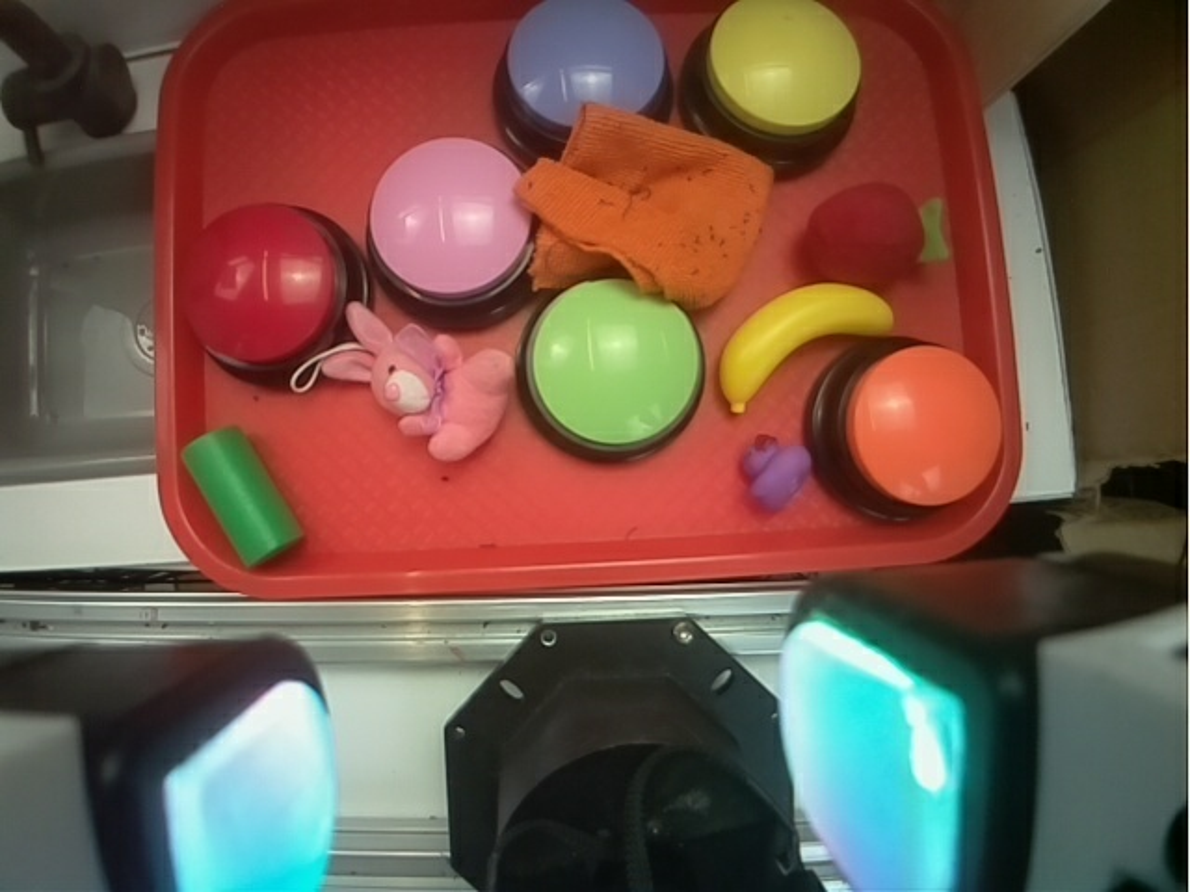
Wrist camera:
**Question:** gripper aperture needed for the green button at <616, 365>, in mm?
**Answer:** The green button at <616, 365>: about 82 millimeters.

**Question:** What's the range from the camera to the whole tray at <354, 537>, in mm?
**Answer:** The depth is 286 millimeters.

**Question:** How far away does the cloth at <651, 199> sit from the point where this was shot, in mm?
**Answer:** 279 millimeters from the camera.

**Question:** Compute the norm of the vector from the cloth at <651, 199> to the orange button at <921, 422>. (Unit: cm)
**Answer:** That's roughly 15 centimeters.

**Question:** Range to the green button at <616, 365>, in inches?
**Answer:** About 10 inches.

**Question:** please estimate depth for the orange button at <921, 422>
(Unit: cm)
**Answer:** 26 centimeters from the camera.

